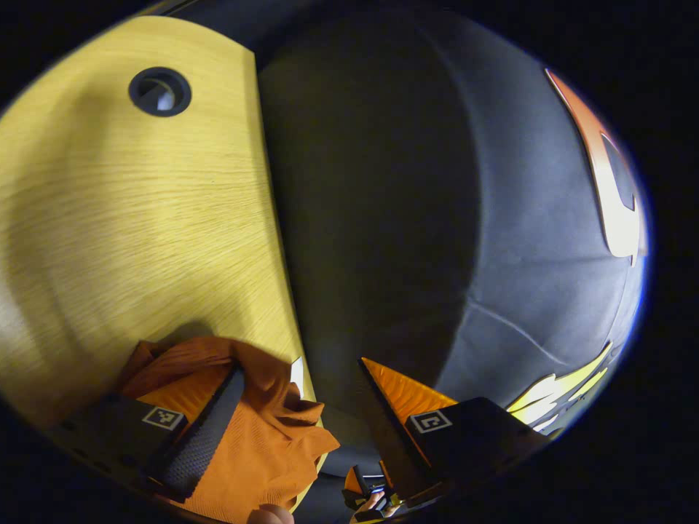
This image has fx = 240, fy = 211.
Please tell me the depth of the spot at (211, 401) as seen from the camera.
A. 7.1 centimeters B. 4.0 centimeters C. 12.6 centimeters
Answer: A
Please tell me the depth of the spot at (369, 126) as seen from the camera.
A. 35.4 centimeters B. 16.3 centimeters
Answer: B
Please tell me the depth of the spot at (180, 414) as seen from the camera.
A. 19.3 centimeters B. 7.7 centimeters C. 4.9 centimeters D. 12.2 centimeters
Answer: C
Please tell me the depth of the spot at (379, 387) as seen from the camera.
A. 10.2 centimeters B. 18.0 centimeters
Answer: A
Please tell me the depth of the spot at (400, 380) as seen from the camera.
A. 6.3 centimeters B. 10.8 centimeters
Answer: B
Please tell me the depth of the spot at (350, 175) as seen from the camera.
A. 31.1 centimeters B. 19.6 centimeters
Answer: B
